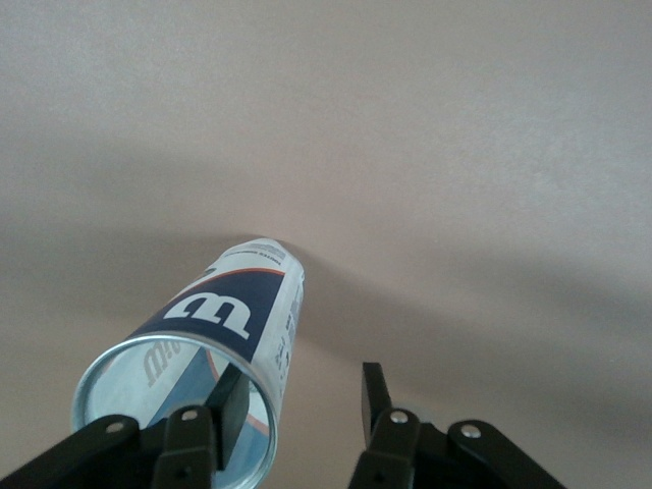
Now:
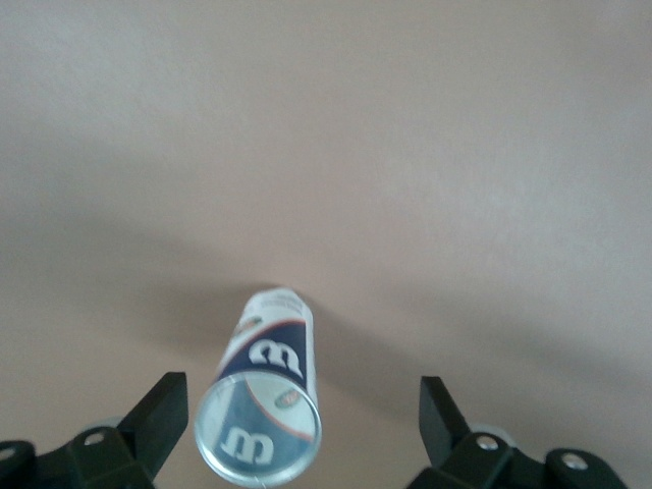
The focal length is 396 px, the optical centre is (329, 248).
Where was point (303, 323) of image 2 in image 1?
[278, 275]
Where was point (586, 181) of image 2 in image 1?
out of view
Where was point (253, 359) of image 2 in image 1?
[169, 314]
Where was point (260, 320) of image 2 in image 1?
[212, 271]
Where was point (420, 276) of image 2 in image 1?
[443, 212]
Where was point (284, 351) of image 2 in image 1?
[227, 305]
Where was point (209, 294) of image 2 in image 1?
[175, 252]
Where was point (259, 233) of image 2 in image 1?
[229, 169]
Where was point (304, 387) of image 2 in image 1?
[245, 351]
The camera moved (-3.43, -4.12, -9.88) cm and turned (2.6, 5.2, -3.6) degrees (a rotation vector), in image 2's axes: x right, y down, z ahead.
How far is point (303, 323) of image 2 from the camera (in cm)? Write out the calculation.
Match in image 1: (278, 275)
Lens distortion: small
With the camera's turn undone = (278, 275) rotated by (-2.6, -5.2, 3.6) degrees = (238, 289)
Disparity in x = 238 - 303 = -65 px
Pixels from centre = 238 - 329 = -91 px
Depth = (focal length · move right - pixels from centre · move ahead) / disparity = (396 · (-3.43) - (-91) · (-9.88)) / (-65) = (-1358.28 - 899.08) / (-65) = -2257.36 / (-65) = 34.7 cm
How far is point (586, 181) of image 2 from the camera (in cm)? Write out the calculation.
Match in image 1: out of view, so can't triangulate
Depth ≈ 43.4 cm
